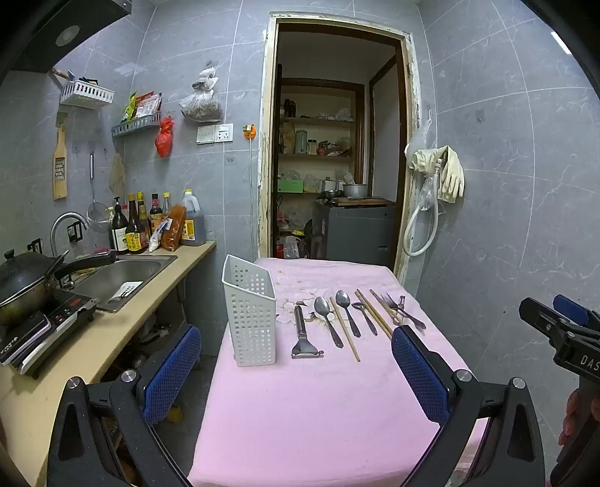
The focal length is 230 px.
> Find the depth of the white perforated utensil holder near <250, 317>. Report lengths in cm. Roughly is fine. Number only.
33
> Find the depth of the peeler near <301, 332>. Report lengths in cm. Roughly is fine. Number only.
46
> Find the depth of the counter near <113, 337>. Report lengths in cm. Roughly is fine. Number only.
36
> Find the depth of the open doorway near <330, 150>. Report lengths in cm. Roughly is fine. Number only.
212
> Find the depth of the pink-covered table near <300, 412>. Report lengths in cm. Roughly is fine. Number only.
28
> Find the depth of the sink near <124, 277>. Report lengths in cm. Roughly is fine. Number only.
79
